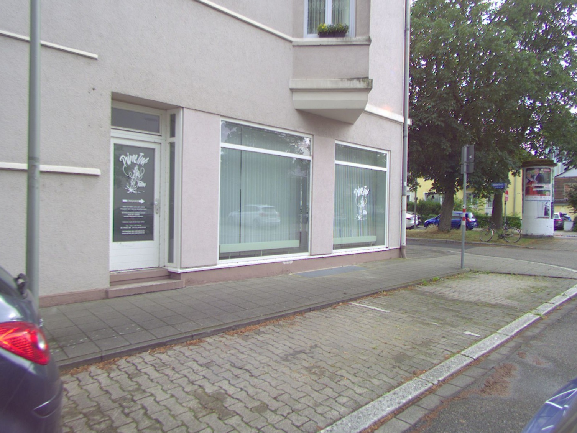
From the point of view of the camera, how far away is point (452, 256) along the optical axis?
40.4 feet

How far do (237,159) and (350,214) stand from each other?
4.01m

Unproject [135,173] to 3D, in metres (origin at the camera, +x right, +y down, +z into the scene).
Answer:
(-2.55, -0.68, 6.10)

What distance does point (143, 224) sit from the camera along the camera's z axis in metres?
6.29

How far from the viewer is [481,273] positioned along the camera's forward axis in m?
9.48

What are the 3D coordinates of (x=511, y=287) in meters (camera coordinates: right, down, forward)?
(4.23, 1.31, 7.75)

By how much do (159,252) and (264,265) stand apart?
216cm

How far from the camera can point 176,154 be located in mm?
6275

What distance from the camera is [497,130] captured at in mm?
23310

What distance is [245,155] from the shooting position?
7.70 metres

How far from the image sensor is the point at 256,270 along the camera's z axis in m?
7.49

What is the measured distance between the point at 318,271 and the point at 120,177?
4583 millimetres

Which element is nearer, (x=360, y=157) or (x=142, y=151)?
(x=142, y=151)

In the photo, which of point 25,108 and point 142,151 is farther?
point 142,151

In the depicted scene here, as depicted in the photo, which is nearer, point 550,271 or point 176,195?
point 176,195

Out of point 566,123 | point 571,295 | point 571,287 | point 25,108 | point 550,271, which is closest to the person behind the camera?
point 25,108

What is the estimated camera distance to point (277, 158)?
835cm

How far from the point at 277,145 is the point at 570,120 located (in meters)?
19.9

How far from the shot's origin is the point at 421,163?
23500mm

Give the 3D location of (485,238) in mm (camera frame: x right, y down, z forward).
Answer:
(9713, 1046, 19968)

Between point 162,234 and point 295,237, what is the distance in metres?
3.32

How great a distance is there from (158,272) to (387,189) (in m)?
7.05

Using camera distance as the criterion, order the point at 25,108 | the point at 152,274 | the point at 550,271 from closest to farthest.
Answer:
the point at 25,108, the point at 152,274, the point at 550,271
